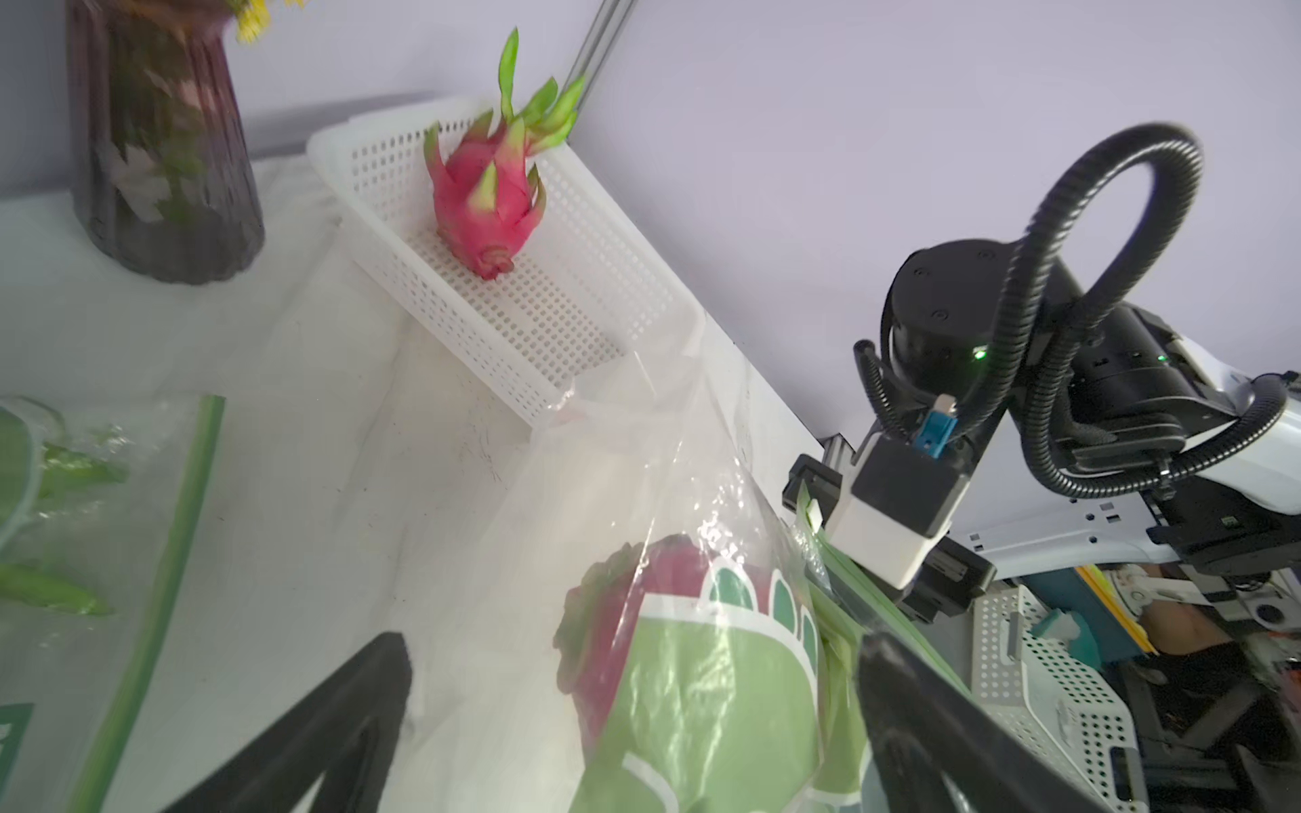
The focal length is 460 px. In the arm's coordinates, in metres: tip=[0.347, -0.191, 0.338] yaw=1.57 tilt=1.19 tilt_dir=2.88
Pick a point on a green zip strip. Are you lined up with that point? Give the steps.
Green zip strip: at (115, 730)
Where the gripper would land, going straight down: (398, 736)
Offset right in the picture: about -0.136 m
Offset up in the picture: about -0.002 m
Picture right, in the arm's axes = (cos(yaw), sin(yaw)) = (cos(1.57), sin(1.57)) = (0.001, 1.000)
Picture up, in the arm's axes = (-sin(yaw), cos(yaw)) = (-1.000, 0.001)
Move = offset right * picture right + offset up * picture up = -0.136 * (0.001, 1.000) + (-0.002) * (-1.000, 0.001) = (0.002, -0.136) m
Goal = tip + move = (0.347, -0.191) + (0.002, -0.136) = (0.349, -0.327) m
Length of the move = sqrt(0.002^2 + (-0.136)^2) = 0.136 m
Lined up (within 0.02 m)? 0.136 >= 0.02, so no
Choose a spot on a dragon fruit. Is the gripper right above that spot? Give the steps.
Dragon fruit: at (490, 198)
Where the gripper would land, going straight down: (398, 736)
Offset right in the picture: about -0.051 m, after correcting for the viewing angle (in raw pixels, the point is right of the landing spot)
Offset up in the picture: about 0.396 m
Picture right, in the arm's axes = (cos(yaw), sin(yaw)) = (cos(1.57), sin(1.57)) = (0.001, 1.000)
Picture up, in the arm's axes = (-sin(yaw), cos(yaw)) = (-1.000, 0.001)
Move = offset right * picture right + offset up * picture up = -0.051 * (0.001, 1.000) + 0.396 * (-1.000, 0.001) = (-0.396, -0.051) m
Goal = tip + move = (0.347, -0.191) + (-0.396, -0.051) = (-0.049, -0.242) m
Length of the move = sqrt((-0.396)^2 + (-0.051)^2) = 0.399 m
Lined up (within 0.02 m)? 0.399 >= 0.02, so no
